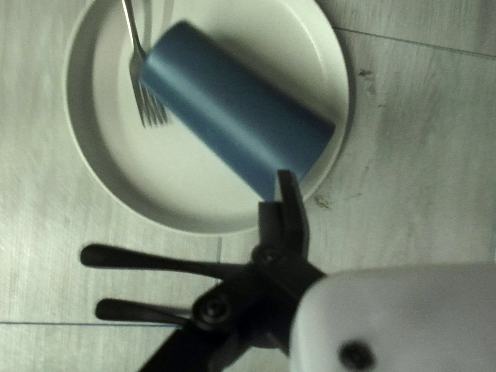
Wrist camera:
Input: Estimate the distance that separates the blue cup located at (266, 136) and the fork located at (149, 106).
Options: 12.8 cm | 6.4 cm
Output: 12.8 cm
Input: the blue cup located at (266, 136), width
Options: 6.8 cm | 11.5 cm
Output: 6.8 cm
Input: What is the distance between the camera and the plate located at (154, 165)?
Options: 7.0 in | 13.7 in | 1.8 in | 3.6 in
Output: 13.7 in
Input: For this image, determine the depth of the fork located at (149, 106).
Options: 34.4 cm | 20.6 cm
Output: 34.4 cm
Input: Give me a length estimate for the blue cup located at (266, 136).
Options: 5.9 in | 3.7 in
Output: 5.9 in
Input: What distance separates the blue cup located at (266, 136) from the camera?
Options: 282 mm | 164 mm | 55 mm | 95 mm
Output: 282 mm
